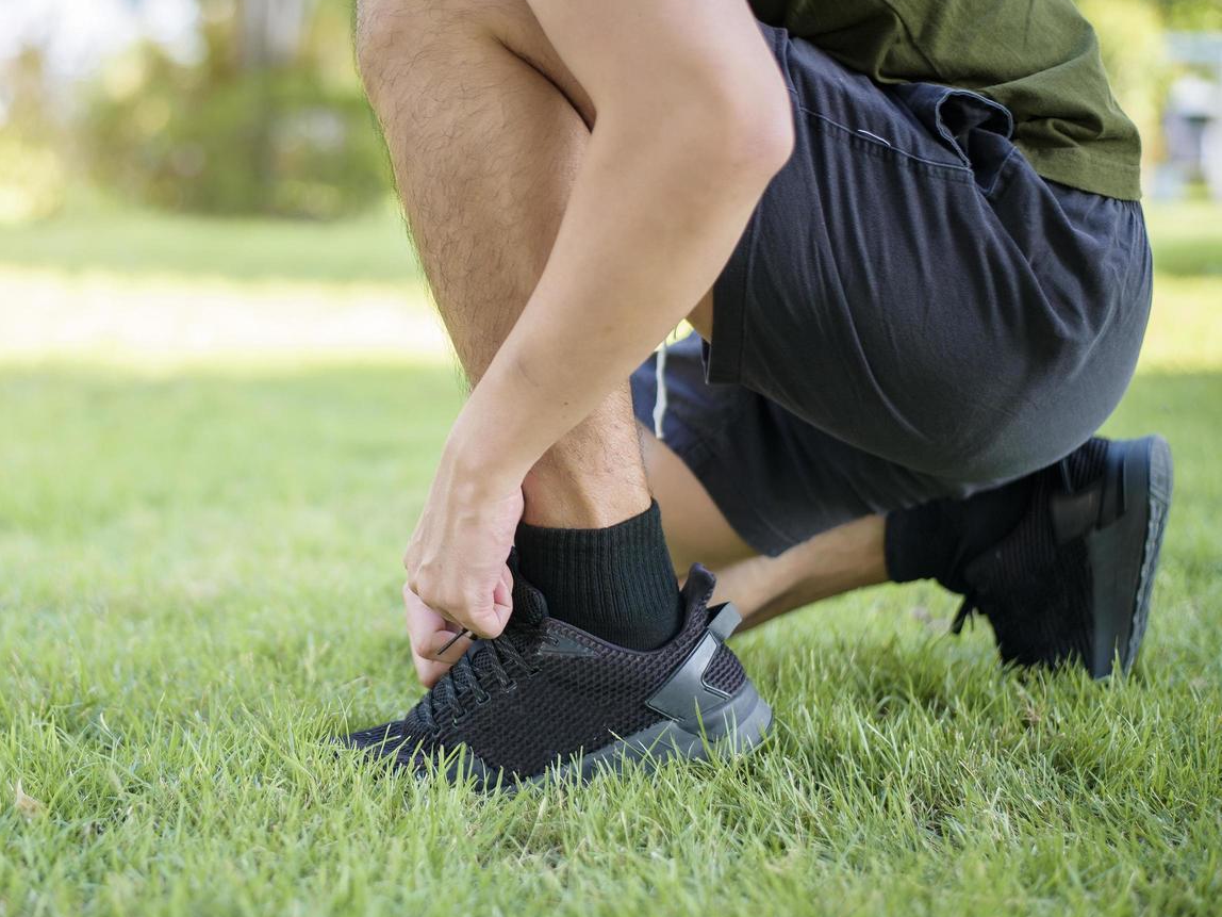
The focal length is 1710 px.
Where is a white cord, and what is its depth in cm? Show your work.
Location: (661, 390)
Edges: (658, 438), (663, 338)
Span in pixels = sqrt((663 - 658)^2 + (438 - 338)^2) = 100 px
Actual span: about 7.9 cm
Distance = focal length * actual span / span in pixels = 1710 * 7.9 / 100 = 135.1 cm
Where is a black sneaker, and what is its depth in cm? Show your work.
Location: (578, 701)
Edges: (346, 738), (743, 676)
Span in pixels = sqrt((743 - 346)^2 + (738 - 676)^2) = 402 px
Actual span: about 27.0 cm
Distance = focal length * actual span / span in pixels = 1710 * 27.0 / 402 = 114.9 cm
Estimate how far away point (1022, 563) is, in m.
1.362
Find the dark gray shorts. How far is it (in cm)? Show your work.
Location: (898, 313)
Edges: (706, 481), (1062, 186)
Span in pixels = sqrt((1062 - 706)^2 + (481 - 186)^2) = 462 px
Actual span: about 30.6 cm
Distance = focal length * actual span / span in pixels = 1710 * 30.6 / 462 = 113.3 cm
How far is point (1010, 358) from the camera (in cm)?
113.3
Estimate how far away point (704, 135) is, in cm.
93.8
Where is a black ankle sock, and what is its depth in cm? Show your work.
Location: (606, 579)
Edges: (516, 541), (682, 610)
Span in pixels = sqrt((682 - 516)^2 + (610 - 541)^2) = 180 px
Actual span: about 11.9 cm
Distance = focal length * actual span / span in pixels = 1710 * 11.9 / 180 = 113.0 cm
